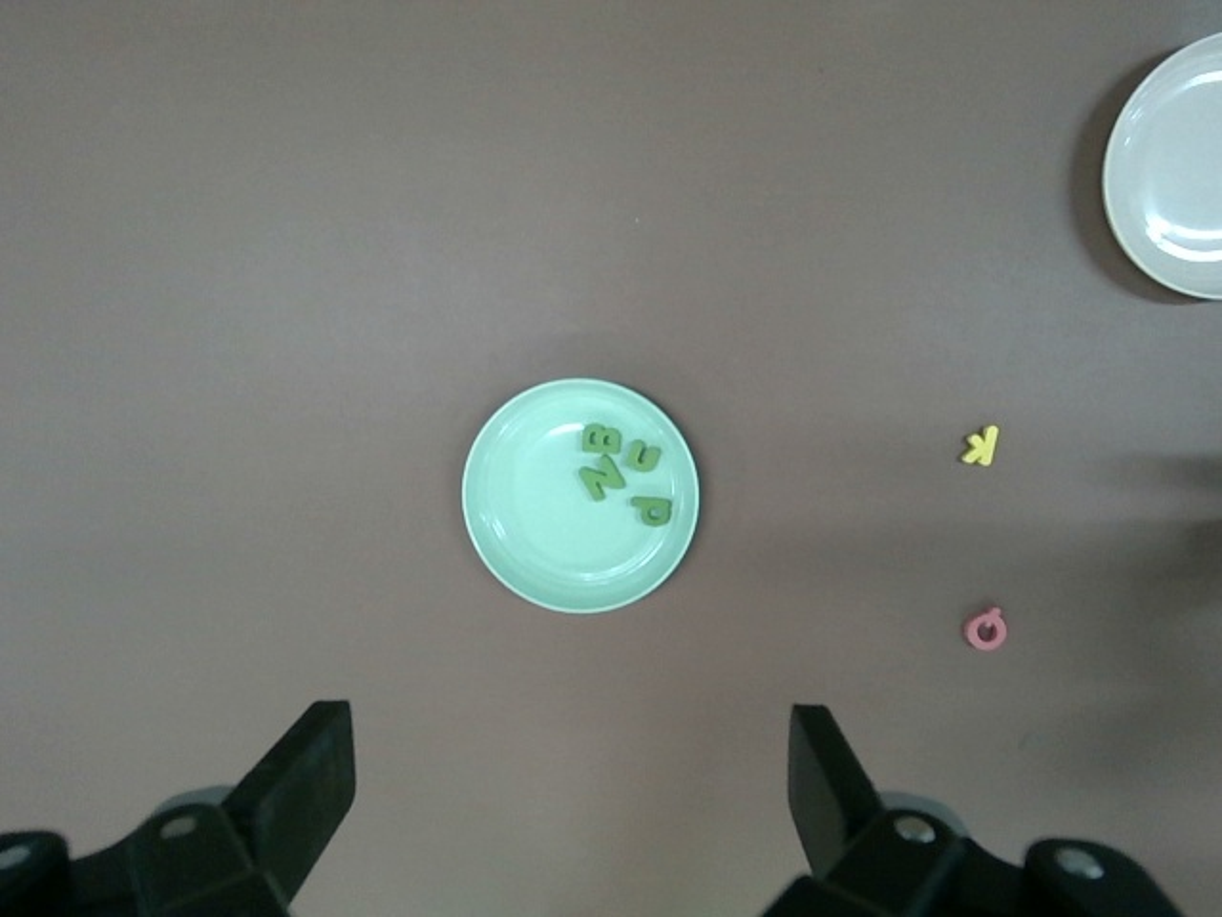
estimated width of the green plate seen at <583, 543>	20 cm
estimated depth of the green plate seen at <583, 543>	65 cm
